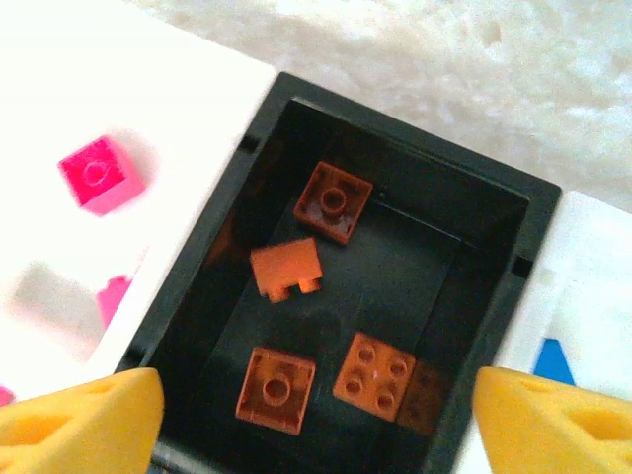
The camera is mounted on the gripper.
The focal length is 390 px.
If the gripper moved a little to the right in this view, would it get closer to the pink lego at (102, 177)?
No
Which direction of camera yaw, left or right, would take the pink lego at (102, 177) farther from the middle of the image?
Right
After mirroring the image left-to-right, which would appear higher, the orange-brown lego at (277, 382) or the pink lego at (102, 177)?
The pink lego
